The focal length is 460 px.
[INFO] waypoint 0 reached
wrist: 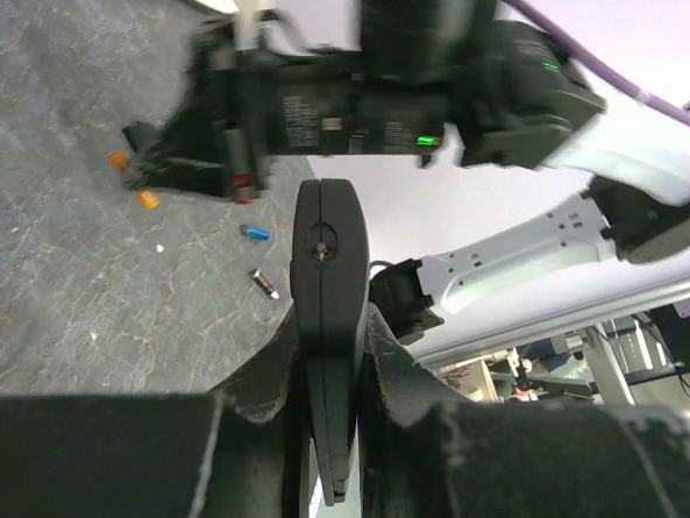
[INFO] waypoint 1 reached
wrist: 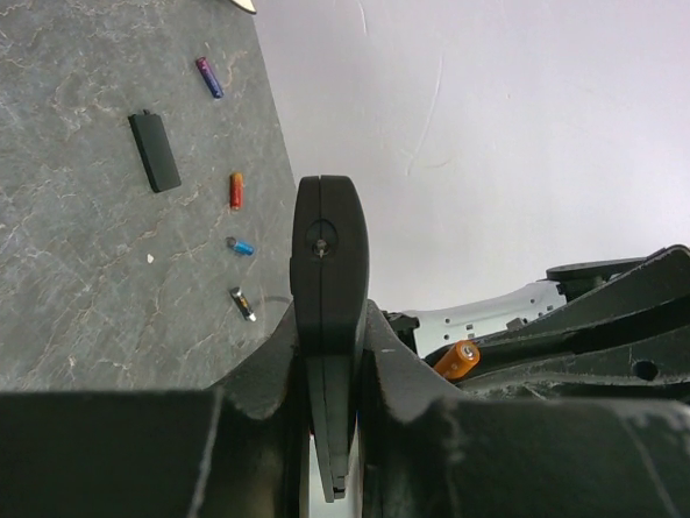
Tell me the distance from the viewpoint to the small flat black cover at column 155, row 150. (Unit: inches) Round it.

13 inches

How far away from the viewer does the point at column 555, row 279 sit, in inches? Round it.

22 inches

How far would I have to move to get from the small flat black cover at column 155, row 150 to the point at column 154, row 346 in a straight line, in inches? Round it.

6 inches

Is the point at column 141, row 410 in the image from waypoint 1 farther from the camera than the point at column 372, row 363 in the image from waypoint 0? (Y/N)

N

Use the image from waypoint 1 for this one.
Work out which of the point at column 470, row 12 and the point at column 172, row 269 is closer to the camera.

the point at column 172, row 269

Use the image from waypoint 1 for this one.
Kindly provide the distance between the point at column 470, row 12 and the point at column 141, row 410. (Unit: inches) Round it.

31 inches

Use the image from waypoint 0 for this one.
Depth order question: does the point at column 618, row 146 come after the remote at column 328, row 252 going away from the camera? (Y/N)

Y

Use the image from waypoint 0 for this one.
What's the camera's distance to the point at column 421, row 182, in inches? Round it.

32 inches

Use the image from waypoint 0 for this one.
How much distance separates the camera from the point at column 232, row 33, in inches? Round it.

9 inches

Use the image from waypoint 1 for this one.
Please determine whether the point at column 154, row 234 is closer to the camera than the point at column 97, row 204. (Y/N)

N

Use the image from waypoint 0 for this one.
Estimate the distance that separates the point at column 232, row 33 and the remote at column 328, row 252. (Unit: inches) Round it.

8 inches

